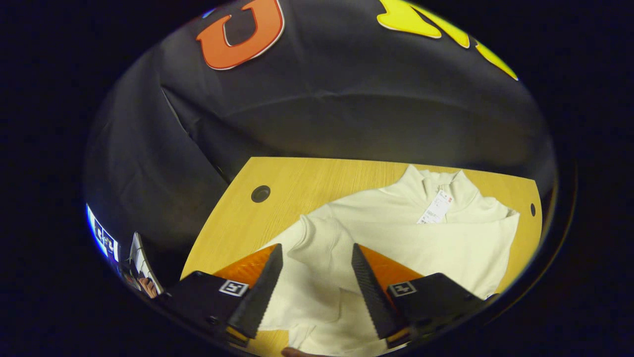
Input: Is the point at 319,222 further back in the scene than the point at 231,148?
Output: Nope
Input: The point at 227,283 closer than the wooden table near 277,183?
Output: Yep
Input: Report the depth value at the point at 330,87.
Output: Approx. 0.256 m
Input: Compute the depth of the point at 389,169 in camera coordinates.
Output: Approx. 0.343 m
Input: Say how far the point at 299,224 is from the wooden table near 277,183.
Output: Approx. 0.151 m
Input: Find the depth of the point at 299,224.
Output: Approx. 0.295 m
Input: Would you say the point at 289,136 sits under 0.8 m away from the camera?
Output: Yep
